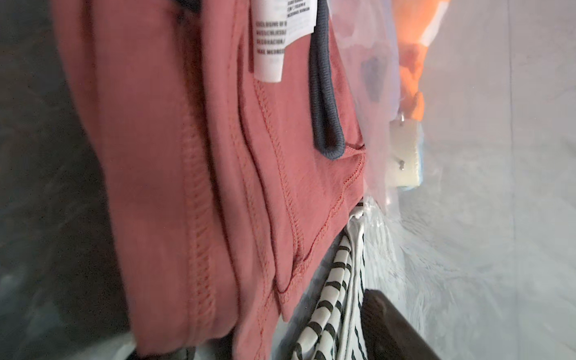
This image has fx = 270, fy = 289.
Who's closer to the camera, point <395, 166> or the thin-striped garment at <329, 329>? thin-striped garment at <329, 329>
